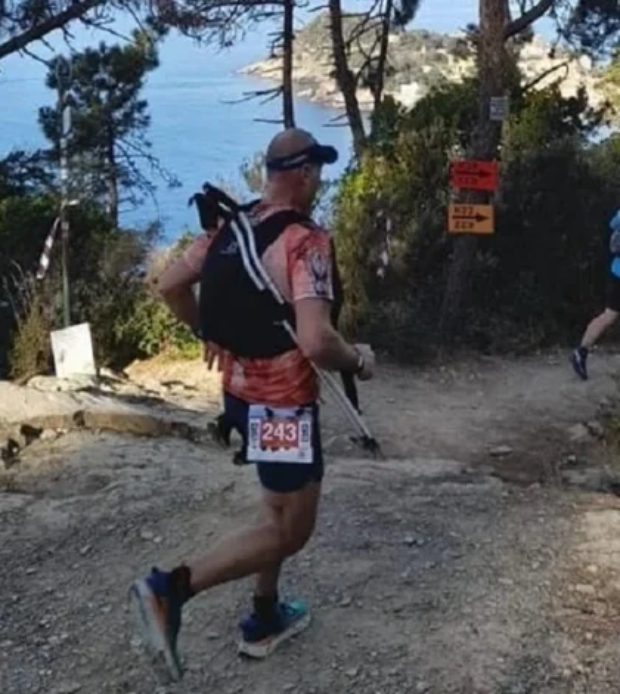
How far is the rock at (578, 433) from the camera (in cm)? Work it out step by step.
Edge pixels: (567, 432), (589, 432)
Actual size ≈ 12.9 cm
Size in pixels = 589 - 567 = 22 px
Focal length ≈ 1300 px
Distance from the camera = focal length * actual size / size in pixels = 1300 * 12.9 / 22 = 762.3 cm
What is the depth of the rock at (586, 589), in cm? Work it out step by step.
Edge pixels: (574, 587), (595, 590)
Actual size ≈ 7.0 cm
Size in pixels = sqrt((595 - 574)^2 + (590 - 587)^2) = 21 px
Distance from the camera = focal length * actual size / size in pixels = 1300 * 7.0 / 21 = 433.3 cm
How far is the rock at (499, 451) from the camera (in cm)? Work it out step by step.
Edge pixels: (489, 453), (512, 449)
Actual size ≈ 13.9 cm
Size in pixels = sqrt((512 - 489)^2 + (453 - 449)^2) = 23 px
Distance from the camera = focal length * actual size / size in pixels = 1300 * 13.9 / 23 = 785.7 cm
